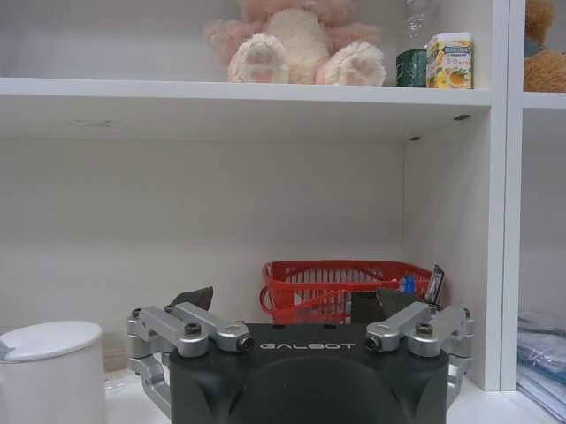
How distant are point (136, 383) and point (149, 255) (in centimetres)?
24.0

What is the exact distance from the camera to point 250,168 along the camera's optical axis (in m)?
0.61

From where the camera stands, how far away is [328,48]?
49.1cm

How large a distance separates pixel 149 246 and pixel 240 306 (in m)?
0.19

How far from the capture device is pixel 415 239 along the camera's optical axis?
57.6cm

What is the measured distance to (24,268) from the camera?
23.28 inches

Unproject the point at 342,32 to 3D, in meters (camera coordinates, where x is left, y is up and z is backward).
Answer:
(-0.093, 0.267, -0.503)

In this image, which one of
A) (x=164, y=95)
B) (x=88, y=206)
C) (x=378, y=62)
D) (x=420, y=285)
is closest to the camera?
(x=164, y=95)

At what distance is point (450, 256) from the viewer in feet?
1.54

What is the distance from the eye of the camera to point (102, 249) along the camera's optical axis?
0.60m

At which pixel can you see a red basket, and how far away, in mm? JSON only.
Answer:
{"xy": [340, 287], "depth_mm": 431}

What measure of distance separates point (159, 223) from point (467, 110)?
19.37 inches

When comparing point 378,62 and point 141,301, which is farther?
point 141,301

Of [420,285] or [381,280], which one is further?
[381,280]

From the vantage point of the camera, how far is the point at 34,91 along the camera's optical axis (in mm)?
358

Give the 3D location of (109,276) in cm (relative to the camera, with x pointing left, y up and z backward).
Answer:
(29.5, -10.8, -59.9)

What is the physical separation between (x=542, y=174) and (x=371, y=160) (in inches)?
12.87

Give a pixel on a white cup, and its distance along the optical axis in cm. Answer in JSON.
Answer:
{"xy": [49, 371], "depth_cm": 27.2}

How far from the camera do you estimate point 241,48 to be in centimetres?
38.8
